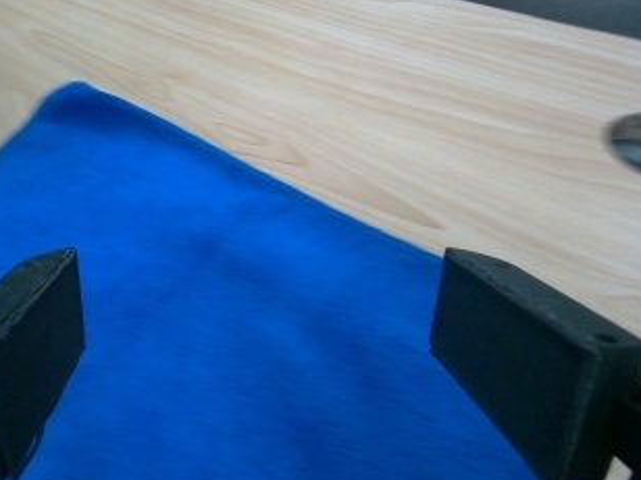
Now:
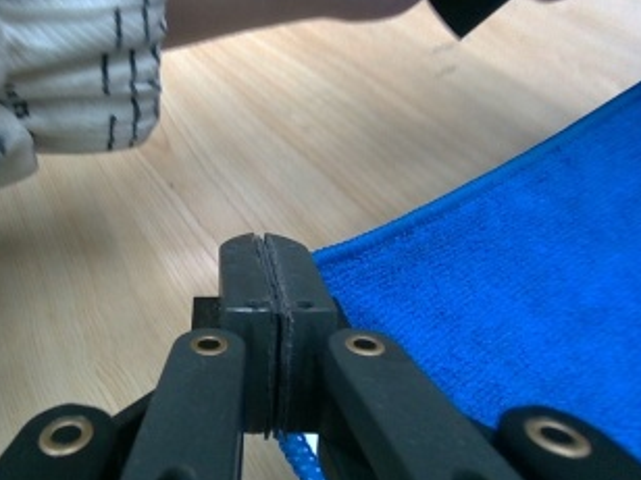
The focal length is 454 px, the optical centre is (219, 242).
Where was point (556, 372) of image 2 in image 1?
out of view
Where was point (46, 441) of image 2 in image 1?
on the gripper
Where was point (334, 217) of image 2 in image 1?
out of view
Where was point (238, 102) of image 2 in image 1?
out of view
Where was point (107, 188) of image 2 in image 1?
out of view
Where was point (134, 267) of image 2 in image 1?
out of view
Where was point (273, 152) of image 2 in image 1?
out of view
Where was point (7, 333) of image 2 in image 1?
out of view
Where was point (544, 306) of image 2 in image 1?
out of view
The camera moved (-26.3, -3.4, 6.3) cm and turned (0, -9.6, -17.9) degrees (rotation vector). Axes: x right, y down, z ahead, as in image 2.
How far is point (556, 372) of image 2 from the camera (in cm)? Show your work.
Same point in image 1: out of view, so can't triangulate
Depth by eye ≈ 15.6 cm
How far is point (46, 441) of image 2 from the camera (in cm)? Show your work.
Same point in image 1: it moves with the camera, so can't triangulate
Depth by eye ≈ 5.4 cm
